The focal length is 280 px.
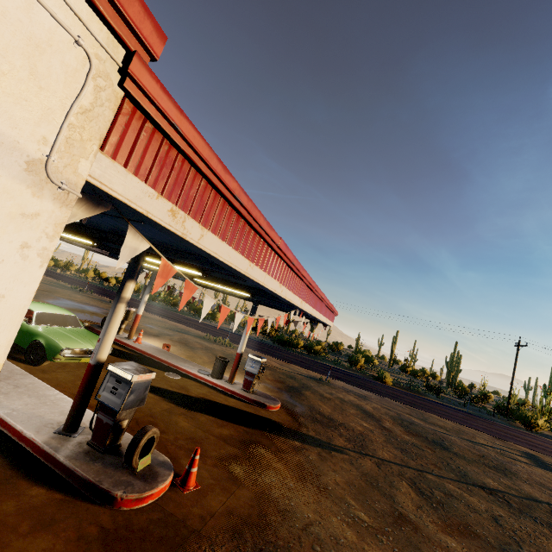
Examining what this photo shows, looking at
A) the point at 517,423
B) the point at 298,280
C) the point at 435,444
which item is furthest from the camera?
the point at 517,423

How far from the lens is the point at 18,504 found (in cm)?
390

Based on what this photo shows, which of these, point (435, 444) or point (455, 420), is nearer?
point (435, 444)

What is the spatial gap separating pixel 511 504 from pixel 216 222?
12.7 meters

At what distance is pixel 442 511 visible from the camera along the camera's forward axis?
735 cm

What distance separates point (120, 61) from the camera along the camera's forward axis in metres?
1.62

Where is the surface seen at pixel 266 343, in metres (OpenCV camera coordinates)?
(-1.17, 7.96, 32.44)

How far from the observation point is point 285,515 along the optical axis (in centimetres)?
543

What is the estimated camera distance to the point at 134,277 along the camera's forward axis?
593 cm

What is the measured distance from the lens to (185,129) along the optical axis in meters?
2.07

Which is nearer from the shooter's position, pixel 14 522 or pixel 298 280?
pixel 14 522

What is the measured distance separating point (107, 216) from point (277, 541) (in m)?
6.13

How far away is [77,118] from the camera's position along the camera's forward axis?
1484 mm

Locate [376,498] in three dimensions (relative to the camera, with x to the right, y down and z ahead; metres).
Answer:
(2.56, 5.66, 7.04)

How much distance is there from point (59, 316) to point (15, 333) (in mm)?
10615

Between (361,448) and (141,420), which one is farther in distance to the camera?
(361,448)

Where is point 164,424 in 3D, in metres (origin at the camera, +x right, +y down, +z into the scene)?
(-3.01, 4.01, 7.43)

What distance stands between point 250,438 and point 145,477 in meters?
3.80

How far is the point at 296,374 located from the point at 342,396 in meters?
3.56

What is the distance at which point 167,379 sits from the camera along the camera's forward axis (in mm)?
10977

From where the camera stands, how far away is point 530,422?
2542cm

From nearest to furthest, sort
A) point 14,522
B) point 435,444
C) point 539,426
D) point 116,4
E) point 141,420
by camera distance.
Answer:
point 116,4 < point 14,522 < point 141,420 < point 435,444 < point 539,426

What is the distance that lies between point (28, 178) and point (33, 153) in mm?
120
